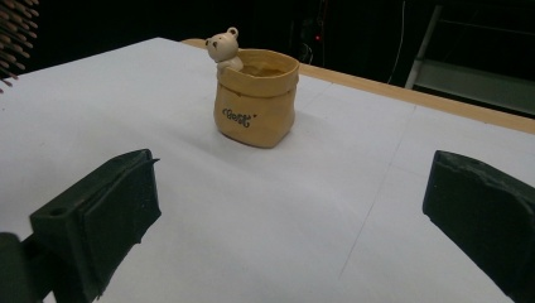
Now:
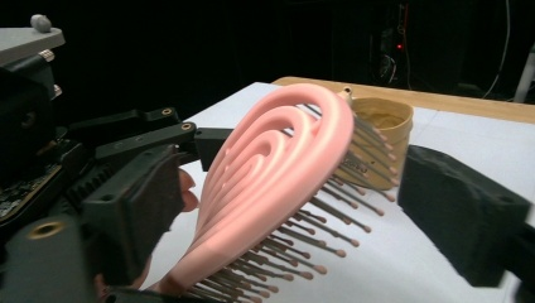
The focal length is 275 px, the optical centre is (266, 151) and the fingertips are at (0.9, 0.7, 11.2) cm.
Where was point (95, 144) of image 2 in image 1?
out of view
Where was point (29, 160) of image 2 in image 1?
out of view
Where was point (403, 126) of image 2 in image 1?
[285, 77]
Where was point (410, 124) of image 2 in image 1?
[295, 77]
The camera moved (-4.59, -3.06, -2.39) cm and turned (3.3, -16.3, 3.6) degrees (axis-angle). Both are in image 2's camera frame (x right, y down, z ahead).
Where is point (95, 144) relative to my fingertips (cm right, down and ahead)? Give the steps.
In image 1: out of view, so can't triangulate
Depth by eye ≈ 13.8 cm
Right of the camera = (x - centre x) * depth / focal length = (95 - 266) * 13.8 / 275 = -8.6 cm
Down from the camera = (y - centre y) * depth / focal length = (144 - 151) * 13.8 / 275 = -0.4 cm
Offset = (right, down, depth) - fingertips = (-8.6, -0.4, 13.8) - (0.9, 0.7, 11.2) = (-9.5, -1.1, 2.6) cm
Between the fingers? no
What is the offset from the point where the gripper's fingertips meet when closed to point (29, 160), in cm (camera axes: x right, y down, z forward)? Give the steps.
In image 1: out of view, so can't triangulate
Depth by eye ≈ 11.6 cm
Right of the camera = (x - centre x) * depth / focal length = (29 - 266) * 11.6 / 275 = -10.0 cm
Down from the camera = (y - centre y) * depth / focal length = (160 - 151) * 11.6 / 275 = 0.4 cm
Offset = (right, down, depth) - fingertips = (-10.0, 0.4, 11.6) - (0.9, 0.7, 11.2) = (-10.9, -0.3, 0.4) cm
Between the fingers? no
